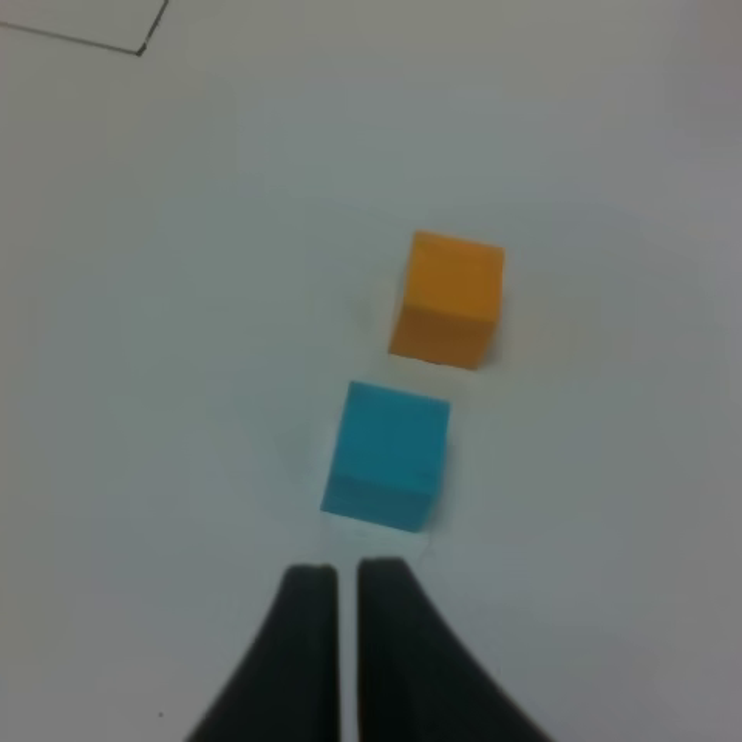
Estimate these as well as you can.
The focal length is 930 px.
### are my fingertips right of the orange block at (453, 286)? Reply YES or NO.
NO.

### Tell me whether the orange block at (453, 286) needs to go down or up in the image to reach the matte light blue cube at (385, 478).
Down.

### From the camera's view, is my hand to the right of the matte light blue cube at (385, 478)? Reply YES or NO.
NO.

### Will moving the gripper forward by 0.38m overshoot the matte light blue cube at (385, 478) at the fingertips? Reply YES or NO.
YES.

